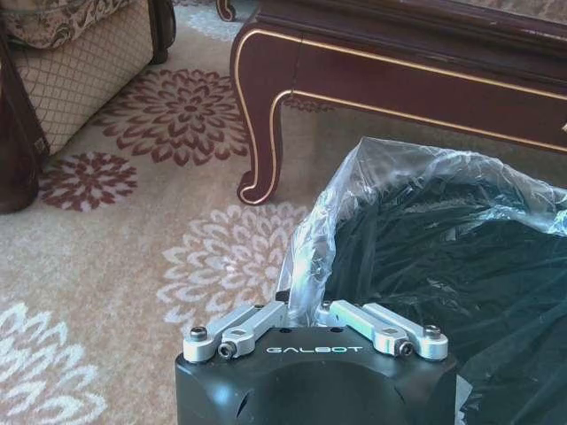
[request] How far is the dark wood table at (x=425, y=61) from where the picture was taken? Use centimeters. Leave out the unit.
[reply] 57.4
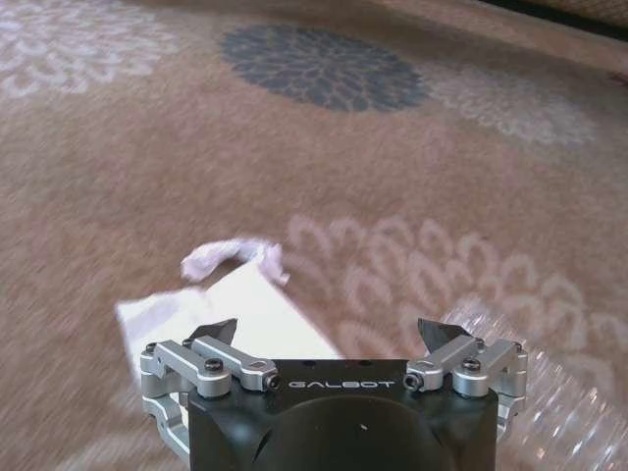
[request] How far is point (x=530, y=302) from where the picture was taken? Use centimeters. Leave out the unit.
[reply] 33.7
